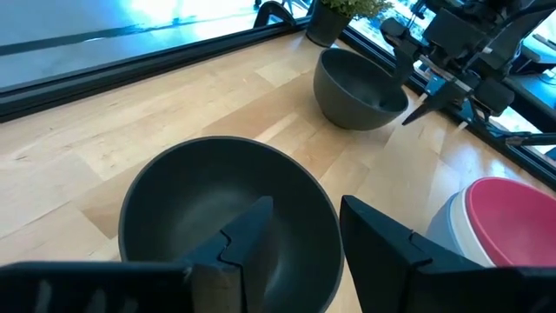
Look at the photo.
| the black bowl located at (361, 103) left-right offset from the jaws | 4 in to the right |
| the black bowl located at (361, 103) forward separation from the jaw tips along the approach axis | 11 in |
